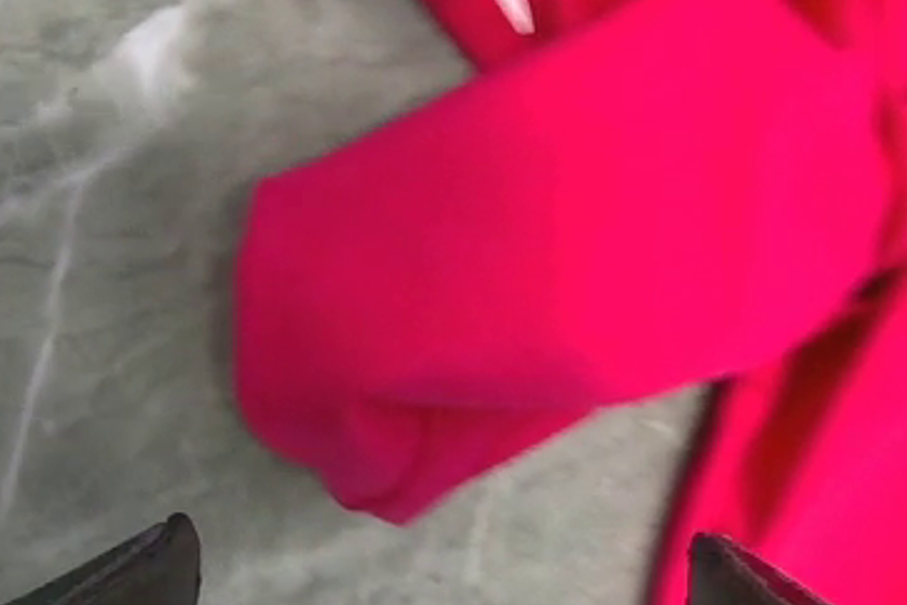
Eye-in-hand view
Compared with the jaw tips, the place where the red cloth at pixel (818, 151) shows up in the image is higher.
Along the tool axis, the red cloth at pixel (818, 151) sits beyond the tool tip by 8.7 cm.
